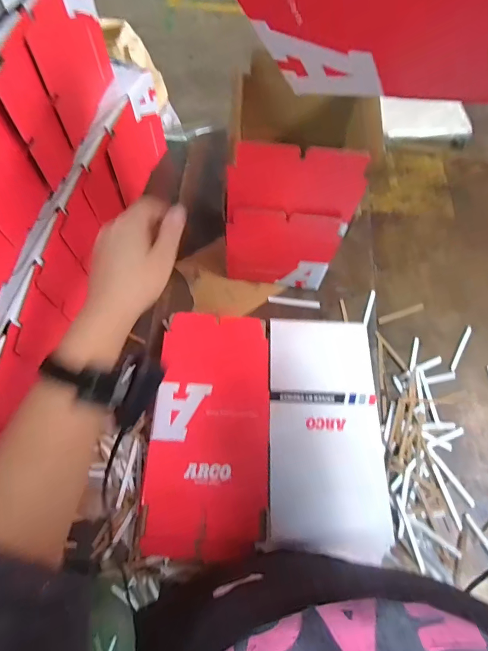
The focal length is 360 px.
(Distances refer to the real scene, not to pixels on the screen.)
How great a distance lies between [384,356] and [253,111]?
0.45m

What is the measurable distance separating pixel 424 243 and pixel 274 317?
36.0 centimetres

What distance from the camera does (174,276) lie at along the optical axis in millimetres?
668

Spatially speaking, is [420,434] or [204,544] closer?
[204,544]

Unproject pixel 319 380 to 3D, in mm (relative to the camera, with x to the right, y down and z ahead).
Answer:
(121, 88, 582)

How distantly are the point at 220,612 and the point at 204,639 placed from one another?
0.103 feet

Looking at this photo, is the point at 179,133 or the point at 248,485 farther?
the point at 179,133

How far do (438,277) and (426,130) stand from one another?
0.56 m

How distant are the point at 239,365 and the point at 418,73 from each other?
436 mm

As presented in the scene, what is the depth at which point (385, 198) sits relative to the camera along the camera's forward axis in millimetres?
766

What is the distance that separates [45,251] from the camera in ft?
1.61

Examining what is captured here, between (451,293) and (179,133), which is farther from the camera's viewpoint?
(179,133)

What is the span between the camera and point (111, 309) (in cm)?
29.8

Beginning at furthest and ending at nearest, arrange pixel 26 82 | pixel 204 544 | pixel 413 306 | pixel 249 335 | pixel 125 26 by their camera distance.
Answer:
pixel 125 26 > pixel 413 306 > pixel 249 335 > pixel 204 544 > pixel 26 82

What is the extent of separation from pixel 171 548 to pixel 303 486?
0.19 m

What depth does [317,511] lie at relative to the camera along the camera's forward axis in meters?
0.51

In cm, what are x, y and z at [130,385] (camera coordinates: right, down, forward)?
(-10.1, 5.3, 32.2)

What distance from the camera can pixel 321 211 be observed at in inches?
18.88

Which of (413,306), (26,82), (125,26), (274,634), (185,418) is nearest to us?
(274,634)

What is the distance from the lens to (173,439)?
1.740 feet

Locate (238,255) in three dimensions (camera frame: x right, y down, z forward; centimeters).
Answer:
(-0.9, -11.5, 59.3)

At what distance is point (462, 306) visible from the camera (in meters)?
0.69

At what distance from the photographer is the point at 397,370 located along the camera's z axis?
0.62m
